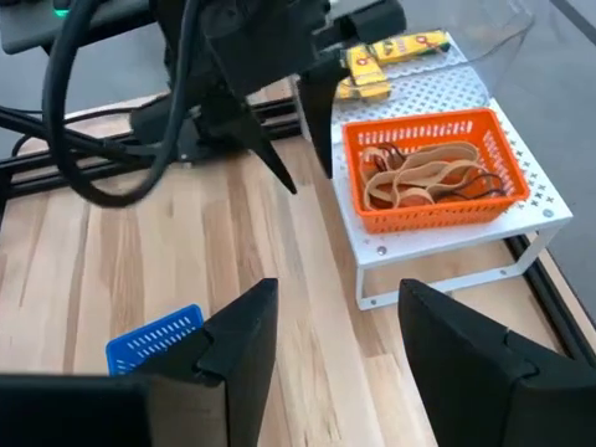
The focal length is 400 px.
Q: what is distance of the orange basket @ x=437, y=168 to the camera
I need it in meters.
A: That's 0.414 m.
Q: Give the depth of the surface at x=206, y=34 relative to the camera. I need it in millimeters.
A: About 222 mm from the camera.
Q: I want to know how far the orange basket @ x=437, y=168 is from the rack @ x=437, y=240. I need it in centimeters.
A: Around 7.6 cm.
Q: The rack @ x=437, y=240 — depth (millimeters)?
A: Looks like 397 mm.
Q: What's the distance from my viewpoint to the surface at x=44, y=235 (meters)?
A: Close to 0.622 m.
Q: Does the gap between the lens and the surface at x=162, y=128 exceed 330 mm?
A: no
